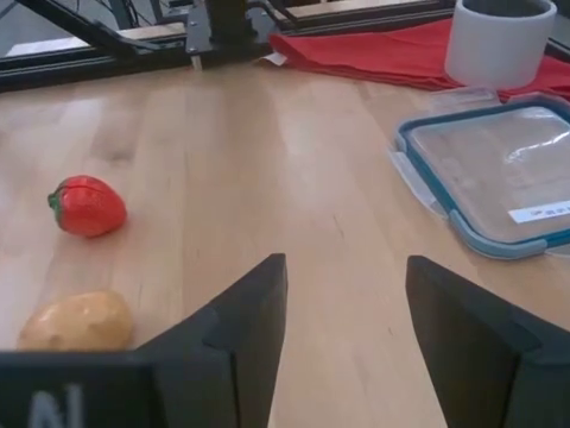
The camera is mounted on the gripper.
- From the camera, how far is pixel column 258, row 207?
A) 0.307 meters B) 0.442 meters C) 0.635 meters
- A) 0.307 meters
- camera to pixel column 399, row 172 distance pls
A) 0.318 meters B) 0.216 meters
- A) 0.318 meters
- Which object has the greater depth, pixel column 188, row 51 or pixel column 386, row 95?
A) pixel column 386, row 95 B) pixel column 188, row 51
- B) pixel column 188, row 51
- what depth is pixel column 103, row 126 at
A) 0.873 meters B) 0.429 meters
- B) 0.429 meters
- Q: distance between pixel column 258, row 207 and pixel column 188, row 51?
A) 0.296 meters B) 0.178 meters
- A) 0.296 meters
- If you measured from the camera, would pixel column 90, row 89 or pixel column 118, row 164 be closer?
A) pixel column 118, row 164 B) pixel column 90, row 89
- A) pixel column 118, row 164
